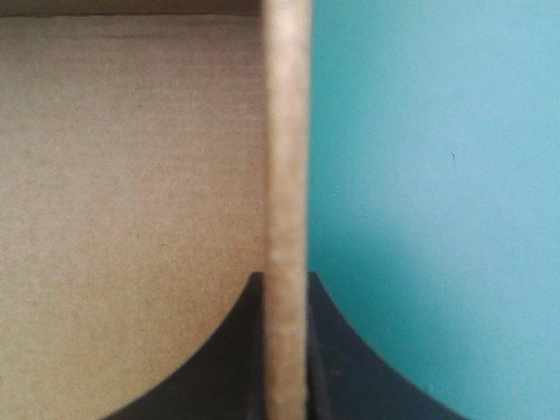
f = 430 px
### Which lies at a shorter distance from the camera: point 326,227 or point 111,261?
Point 111,261.

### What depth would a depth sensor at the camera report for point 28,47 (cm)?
15.8 cm.

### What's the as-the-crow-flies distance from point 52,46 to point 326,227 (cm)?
24.9 cm.

